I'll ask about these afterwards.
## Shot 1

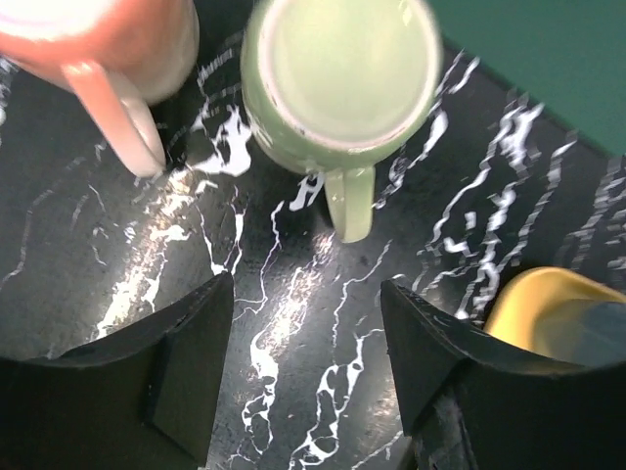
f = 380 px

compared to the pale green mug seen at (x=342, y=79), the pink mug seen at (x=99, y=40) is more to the left in this shot.
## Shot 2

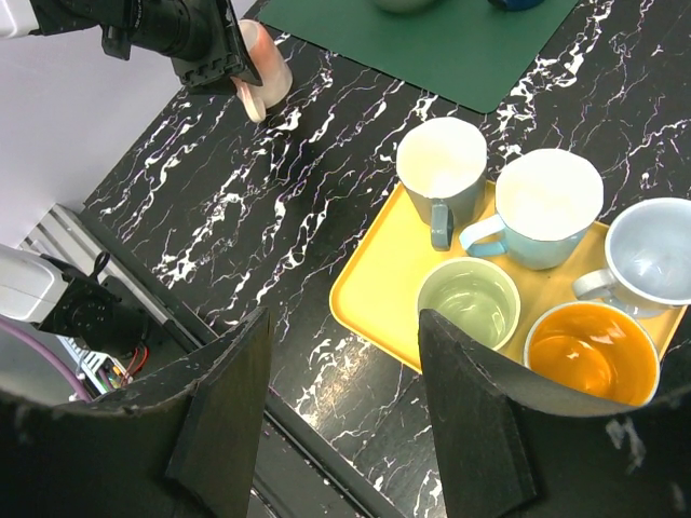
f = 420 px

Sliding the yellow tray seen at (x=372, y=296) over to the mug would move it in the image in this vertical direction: up.
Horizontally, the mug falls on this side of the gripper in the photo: right
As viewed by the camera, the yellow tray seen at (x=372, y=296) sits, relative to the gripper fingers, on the right.
